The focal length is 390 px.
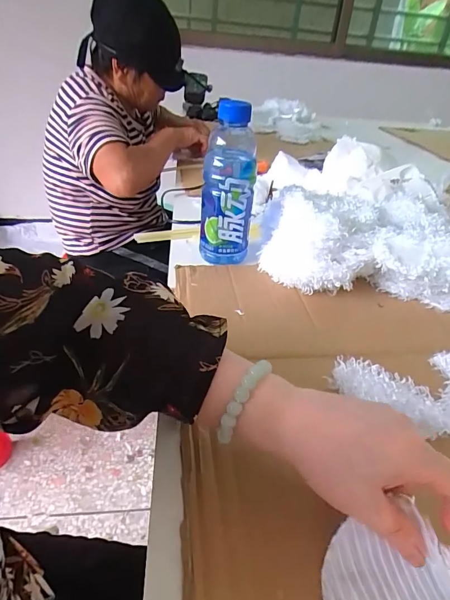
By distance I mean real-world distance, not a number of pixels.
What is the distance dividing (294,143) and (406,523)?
132.1cm

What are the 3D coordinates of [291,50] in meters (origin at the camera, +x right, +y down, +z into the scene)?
(0.403, -1.511, 2.330)

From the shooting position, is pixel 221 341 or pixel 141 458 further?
pixel 141 458

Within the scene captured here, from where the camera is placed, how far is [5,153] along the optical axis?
1.266m

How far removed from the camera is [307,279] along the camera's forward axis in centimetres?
47.9

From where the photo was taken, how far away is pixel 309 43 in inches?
91.00

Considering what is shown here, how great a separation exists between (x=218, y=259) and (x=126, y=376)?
1.050ft

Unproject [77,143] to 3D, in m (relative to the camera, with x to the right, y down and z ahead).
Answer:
(-0.314, -0.333, 0.820)

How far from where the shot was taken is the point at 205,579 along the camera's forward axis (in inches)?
9.36

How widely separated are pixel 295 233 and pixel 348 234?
0.217 feet

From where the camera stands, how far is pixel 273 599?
0.755 feet

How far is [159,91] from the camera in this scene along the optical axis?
3.074ft

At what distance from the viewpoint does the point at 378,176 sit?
702 millimetres

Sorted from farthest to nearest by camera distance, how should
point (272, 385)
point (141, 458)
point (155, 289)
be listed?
point (141, 458), point (155, 289), point (272, 385)

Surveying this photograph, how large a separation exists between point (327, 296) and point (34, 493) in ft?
3.295

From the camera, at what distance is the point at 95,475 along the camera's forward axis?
1.110 metres

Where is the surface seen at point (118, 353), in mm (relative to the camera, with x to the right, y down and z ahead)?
(-75, 38, 270)

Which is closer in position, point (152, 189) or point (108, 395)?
point (108, 395)

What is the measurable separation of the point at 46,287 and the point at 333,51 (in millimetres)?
2684

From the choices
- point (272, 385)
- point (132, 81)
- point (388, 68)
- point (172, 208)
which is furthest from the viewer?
point (388, 68)

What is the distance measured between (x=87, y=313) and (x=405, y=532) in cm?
24.2

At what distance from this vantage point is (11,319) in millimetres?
225

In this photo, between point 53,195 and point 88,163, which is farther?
point 53,195
